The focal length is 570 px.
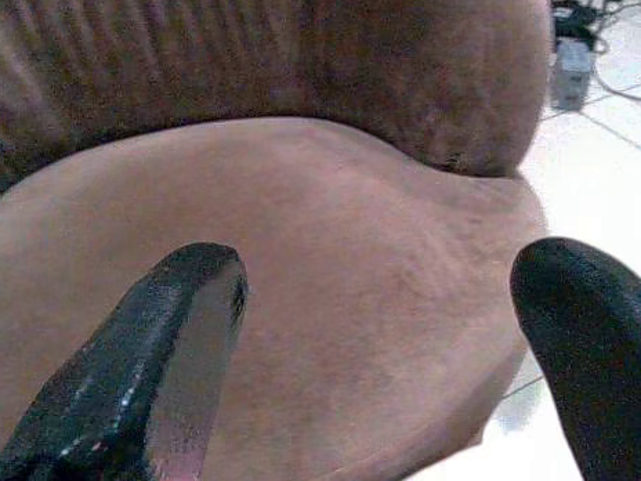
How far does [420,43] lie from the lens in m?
0.618

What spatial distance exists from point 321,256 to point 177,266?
46.5 cm

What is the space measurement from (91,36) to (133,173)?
18.2 centimetres

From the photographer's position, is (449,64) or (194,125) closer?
(449,64)

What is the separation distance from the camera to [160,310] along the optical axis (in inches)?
2.92

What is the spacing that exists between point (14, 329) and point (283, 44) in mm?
464

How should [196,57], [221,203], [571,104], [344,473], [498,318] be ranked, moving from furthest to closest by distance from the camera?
[571,104] > [196,57] > [221,203] > [498,318] > [344,473]

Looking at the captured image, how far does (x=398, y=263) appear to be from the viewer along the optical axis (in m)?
0.548

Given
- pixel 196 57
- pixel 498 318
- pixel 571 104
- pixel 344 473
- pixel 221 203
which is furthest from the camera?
pixel 571 104

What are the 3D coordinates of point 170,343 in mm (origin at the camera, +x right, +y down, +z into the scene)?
(-18, 12, 69)

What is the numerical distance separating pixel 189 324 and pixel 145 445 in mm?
17

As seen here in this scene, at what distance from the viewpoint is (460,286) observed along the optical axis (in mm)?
541

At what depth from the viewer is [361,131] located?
2.497 feet

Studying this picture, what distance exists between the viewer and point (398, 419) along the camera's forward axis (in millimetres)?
474

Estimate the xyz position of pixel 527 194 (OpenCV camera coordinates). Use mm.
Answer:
(251, -57, 678)

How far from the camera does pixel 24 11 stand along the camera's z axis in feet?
2.194

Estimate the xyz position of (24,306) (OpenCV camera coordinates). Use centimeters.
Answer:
(-27.4, 6.0, 53.2)

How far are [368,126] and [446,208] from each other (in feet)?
0.629

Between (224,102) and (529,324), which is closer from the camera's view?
(529,324)

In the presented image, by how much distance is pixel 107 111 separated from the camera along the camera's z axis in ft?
2.468

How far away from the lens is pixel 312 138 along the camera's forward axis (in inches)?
29.17

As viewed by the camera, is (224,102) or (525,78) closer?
(525,78)

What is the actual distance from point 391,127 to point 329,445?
409 millimetres
